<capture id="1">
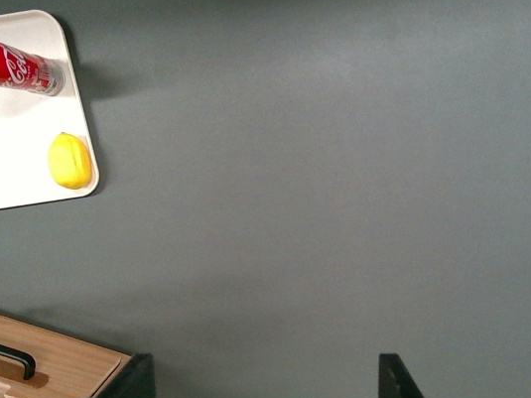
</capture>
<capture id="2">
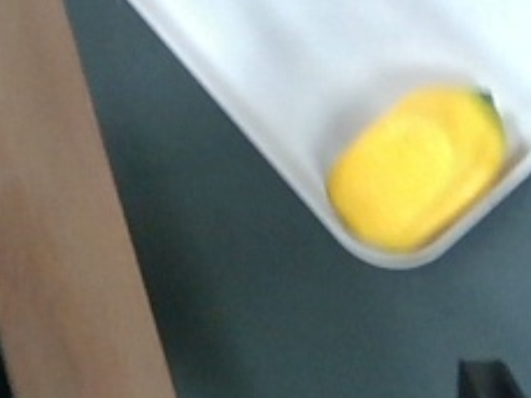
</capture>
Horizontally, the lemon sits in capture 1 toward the left.
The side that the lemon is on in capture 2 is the right.
